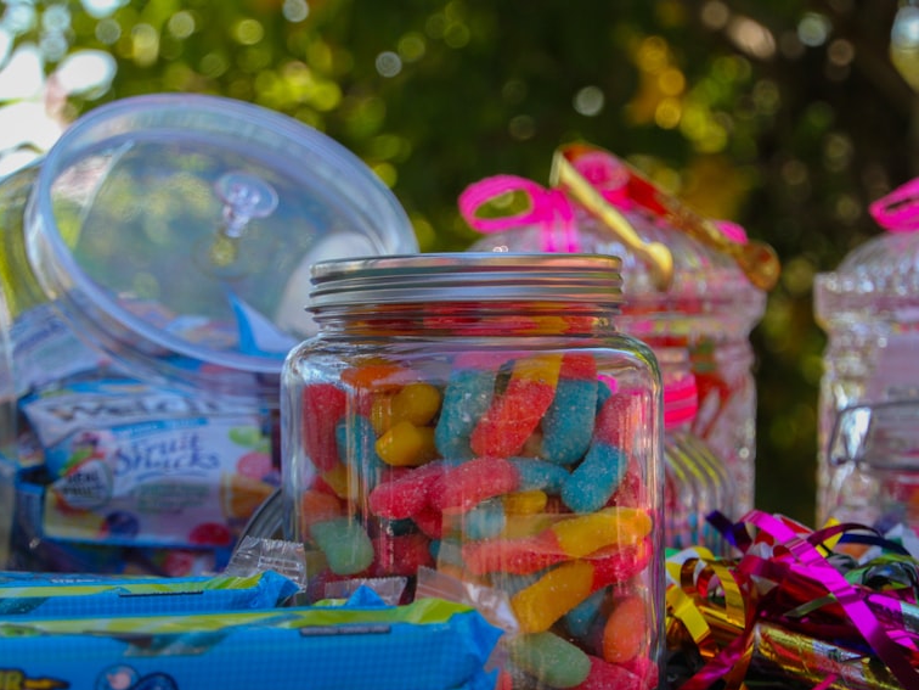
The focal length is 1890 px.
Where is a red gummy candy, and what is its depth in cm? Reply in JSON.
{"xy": [512, 555], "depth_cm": 51.1}
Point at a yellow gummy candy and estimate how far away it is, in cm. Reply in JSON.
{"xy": [601, 529], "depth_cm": 51.7}
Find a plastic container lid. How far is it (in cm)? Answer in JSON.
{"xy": [201, 233], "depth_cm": 75.4}
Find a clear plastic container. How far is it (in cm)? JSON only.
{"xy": [494, 476], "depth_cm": 51.1}
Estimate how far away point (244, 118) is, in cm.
78.1
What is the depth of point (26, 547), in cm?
66.2
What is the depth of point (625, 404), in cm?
53.4
